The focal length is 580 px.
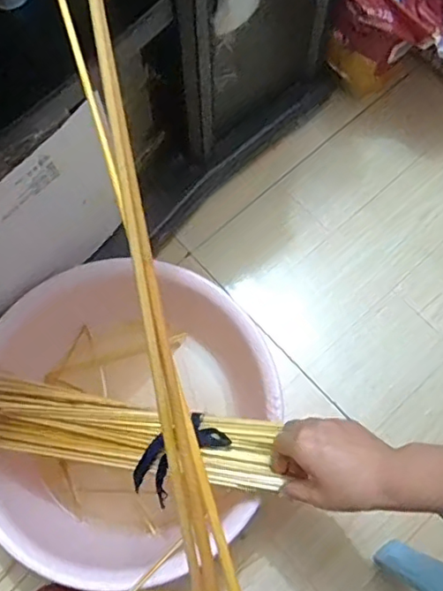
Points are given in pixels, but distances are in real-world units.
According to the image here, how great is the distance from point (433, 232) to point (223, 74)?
39.2cm

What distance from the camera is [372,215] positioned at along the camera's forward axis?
0.879 meters

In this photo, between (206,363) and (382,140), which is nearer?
(206,363)

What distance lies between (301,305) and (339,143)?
256 mm

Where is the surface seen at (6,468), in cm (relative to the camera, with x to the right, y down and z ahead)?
(-25.6, 20.6, 69.1)

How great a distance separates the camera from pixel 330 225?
87.3 cm

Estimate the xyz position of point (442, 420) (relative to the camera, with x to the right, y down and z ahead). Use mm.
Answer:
(294, 166, 783)

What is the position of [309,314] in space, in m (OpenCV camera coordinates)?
(0.125, 0.027, 0.833)

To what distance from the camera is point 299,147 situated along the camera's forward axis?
874mm

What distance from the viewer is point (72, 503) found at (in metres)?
0.725

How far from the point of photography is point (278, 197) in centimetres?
87.0

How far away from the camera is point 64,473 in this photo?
28.54 inches

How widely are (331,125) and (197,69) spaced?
0.969 ft

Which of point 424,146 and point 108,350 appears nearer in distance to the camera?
point 108,350

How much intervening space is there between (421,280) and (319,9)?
395mm

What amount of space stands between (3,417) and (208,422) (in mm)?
216

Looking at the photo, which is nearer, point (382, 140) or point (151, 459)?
point (151, 459)

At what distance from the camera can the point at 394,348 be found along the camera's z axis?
32.16 inches

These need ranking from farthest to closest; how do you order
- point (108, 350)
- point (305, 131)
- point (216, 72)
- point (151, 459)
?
point (305, 131) → point (108, 350) → point (216, 72) → point (151, 459)

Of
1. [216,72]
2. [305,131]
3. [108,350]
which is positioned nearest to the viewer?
[216,72]

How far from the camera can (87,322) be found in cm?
77.2

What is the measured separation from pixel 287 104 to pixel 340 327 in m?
0.335

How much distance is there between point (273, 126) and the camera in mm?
859
